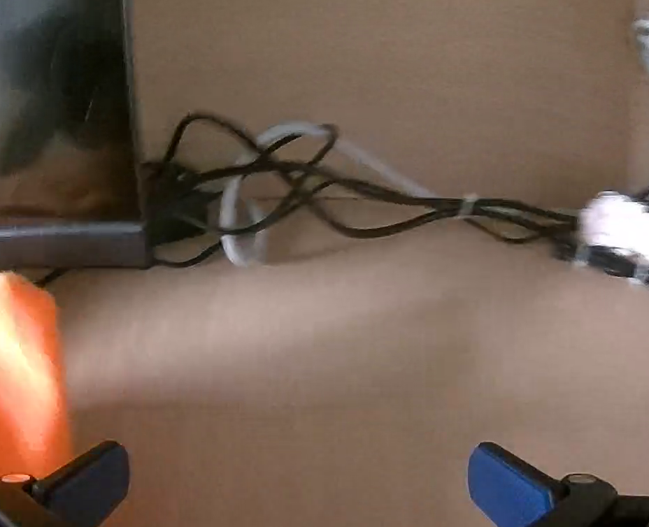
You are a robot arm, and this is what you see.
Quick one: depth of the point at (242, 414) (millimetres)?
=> Looks like 217 mm.
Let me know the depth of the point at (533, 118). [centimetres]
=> I'd say 36.6 cm.
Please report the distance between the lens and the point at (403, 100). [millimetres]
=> Its depth is about 358 mm.
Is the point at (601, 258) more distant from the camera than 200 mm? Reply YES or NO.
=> YES
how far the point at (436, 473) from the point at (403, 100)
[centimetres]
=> My estimate is 25.9 cm.
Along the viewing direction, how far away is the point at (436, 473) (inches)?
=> Close to 7.7 in.
